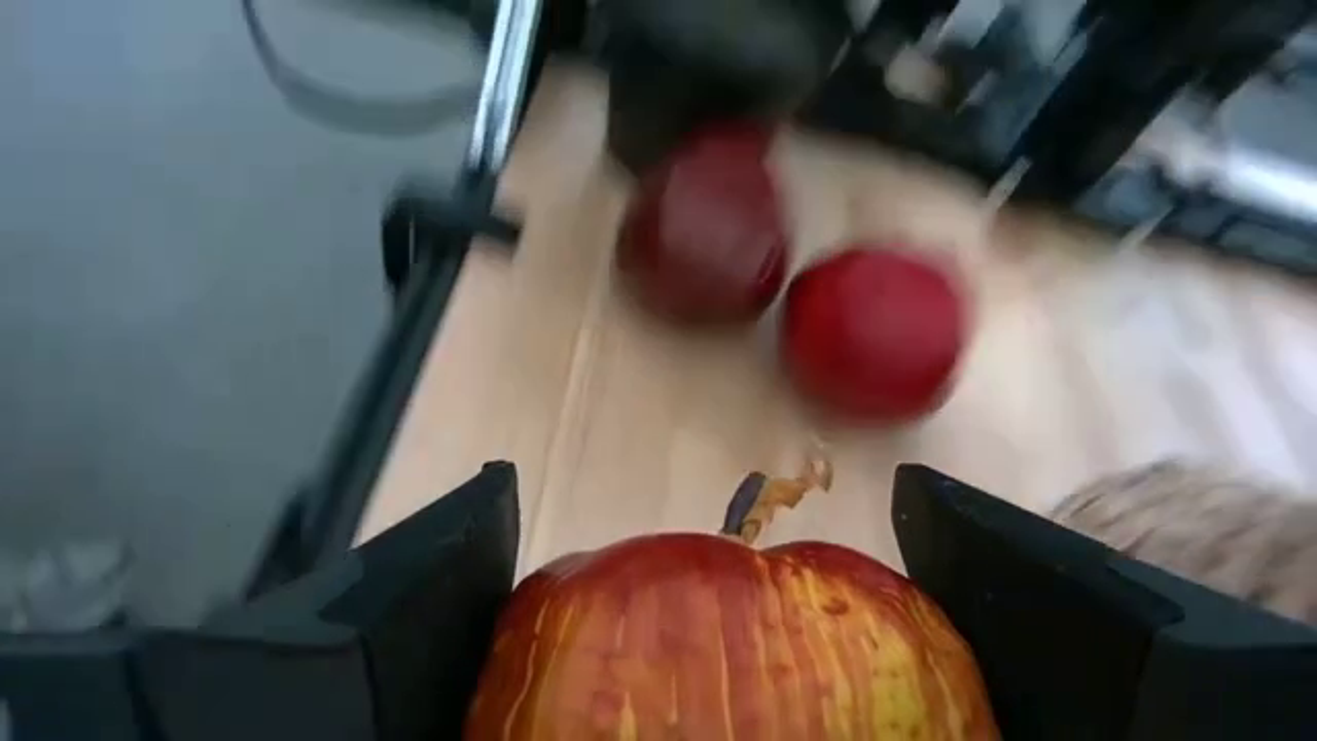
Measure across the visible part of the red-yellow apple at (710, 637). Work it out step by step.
True size: about 5.6 cm
Opposite edges: (494, 637), (959, 637)
Size in the image = 959 - 494 = 465 px
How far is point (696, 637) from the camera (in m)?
0.070
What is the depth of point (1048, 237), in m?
0.453
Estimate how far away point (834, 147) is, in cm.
44.9
